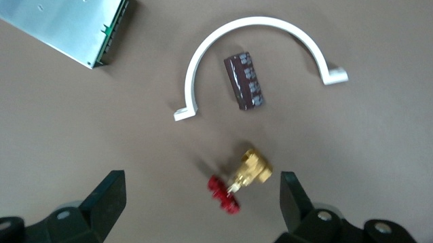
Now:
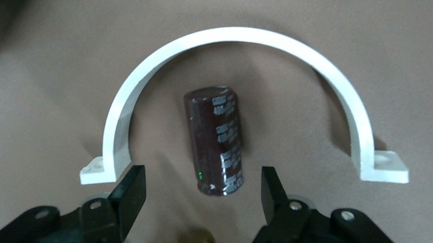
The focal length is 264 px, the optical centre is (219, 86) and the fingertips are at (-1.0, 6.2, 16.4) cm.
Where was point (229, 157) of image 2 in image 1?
[253, 86]
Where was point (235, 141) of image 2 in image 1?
[255, 78]
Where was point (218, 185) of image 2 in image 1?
[250, 102]
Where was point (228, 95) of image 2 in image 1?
[246, 54]
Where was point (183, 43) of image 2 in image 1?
[217, 32]
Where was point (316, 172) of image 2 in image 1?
[302, 88]
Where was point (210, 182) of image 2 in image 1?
[246, 100]
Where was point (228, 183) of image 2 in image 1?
[255, 99]
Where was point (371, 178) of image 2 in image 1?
[329, 81]
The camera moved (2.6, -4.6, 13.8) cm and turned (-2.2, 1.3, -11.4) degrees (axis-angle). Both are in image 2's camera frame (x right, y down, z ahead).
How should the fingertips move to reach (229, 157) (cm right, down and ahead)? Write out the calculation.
Same point in image 1: (253, 86)
Lens distortion: small
Corrected for the turn = (253, 86) rotated by (2.2, -1.3, 11.4) degrees = (247, 82)
Parallax in y = 82 - 157 = -75 px
Pixels from centre = 82 - 86 = -4 px
Depth = (focal length × move down - pixels from centre × move ahead) / parallax = (264 × (-4.6) - (-4) × 13.8) / (-75) = (-1214.4 - (-55.2)) / (-75) = -1159.2 / (-75) = 15.5 cm
Right of the camera = (x - centre x) × depth / focal length = (229 - 219) × 15.5 / 264 = 0.6 cm
Down from the camera = (y - centre y) × depth / focal length = (157 - 86) × 15.5 / 264 = 4.2 cm
Offset = (right, down, depth) - fingertips = (0.6, 4.2, 15.5) - (-1.0, 6.2, 16.4) = (1.6, -2.0, -0.9) cm
Between the fingers? no
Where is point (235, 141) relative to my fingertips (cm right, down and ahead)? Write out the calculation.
Same point in image 1: (255, 78)
Lens distortion: small
Corrected for the turn = (255, 78) rotated by (2.2, -1.3, 11.4) degrees = (251, 75)
Parallax in y = 75 - 141 = -66 px
Pixels from centre = 75 - 86 = -11 px
Depth = (focal length × move down - pixels from centre × move ahead) / parallax = (264 × (-4.6) - (-11) × 13.8) / (-66) = (-1214.4 - (-151.8)) / (-66) = -1062.6 / (-66) = 16.1 cm
Right of the camera = (x - centre x) × depth / focal length = (235 - 219) × 16.1 / 264 = 1.0 cm
Down from the camera = (y - centre y) × depth / focal length = (141 - 86) × 16.1 / 264 = 3.4 cm
Offset = (right, down, depth) - fingertips = (1.0, 3.4, 16.1) - (-1.0, 6.2, 16.4) = (2.0, -2.8, -0.3) cm
Between the fingers? no
